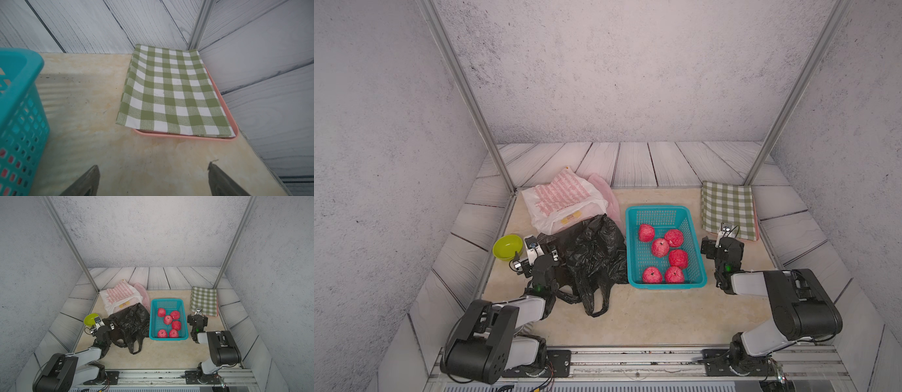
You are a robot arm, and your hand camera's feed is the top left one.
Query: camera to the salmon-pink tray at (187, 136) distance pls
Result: Around 187 mm
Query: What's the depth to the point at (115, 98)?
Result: Around 232 mm
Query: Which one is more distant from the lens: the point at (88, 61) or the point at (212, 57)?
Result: The point at (212, 57)
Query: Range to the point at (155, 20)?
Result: Around 326 mm
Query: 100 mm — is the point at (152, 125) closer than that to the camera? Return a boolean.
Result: False
